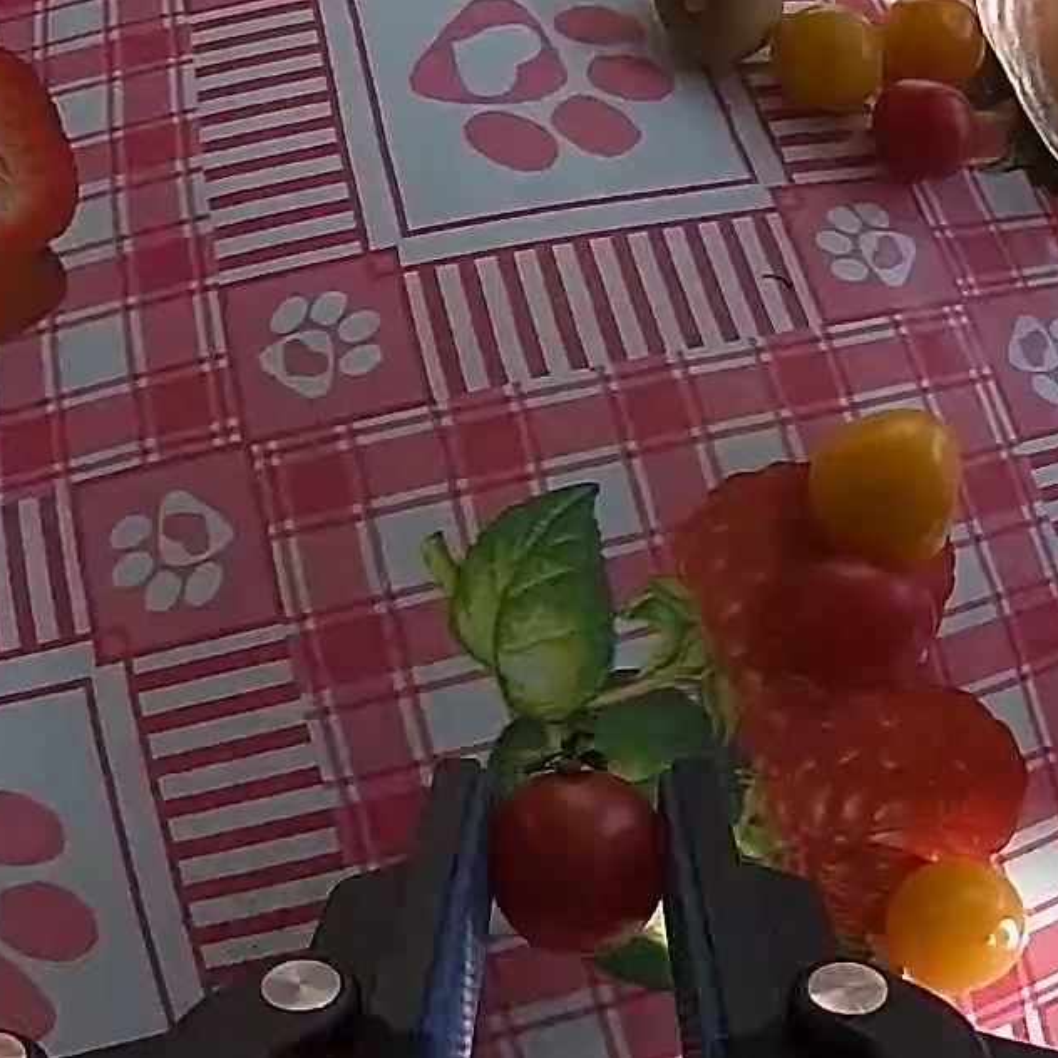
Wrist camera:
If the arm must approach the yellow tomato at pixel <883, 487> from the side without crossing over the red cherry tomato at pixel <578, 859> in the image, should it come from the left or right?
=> right
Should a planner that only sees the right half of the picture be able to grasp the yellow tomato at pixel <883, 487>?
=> yes
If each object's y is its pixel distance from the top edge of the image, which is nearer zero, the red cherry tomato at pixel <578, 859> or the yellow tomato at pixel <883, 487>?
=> the yellow tomato
